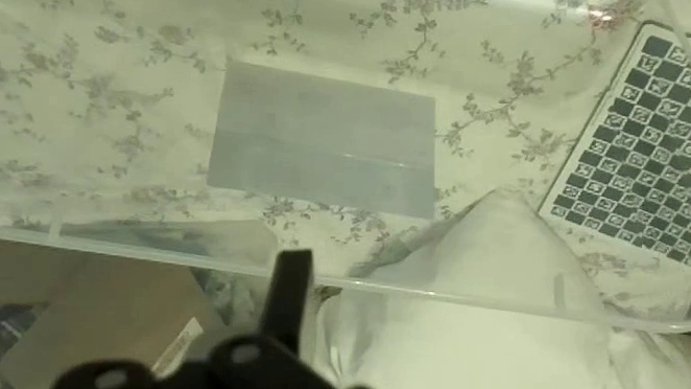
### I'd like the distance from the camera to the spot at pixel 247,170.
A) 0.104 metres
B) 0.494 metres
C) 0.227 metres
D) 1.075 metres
B)

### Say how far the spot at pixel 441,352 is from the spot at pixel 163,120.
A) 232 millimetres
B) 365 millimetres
B)

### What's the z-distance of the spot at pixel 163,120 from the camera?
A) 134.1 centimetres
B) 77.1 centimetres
B)

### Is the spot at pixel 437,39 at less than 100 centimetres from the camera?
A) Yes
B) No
A)

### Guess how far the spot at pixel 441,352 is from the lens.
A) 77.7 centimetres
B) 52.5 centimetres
A)

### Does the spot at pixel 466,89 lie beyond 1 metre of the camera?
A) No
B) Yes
A)

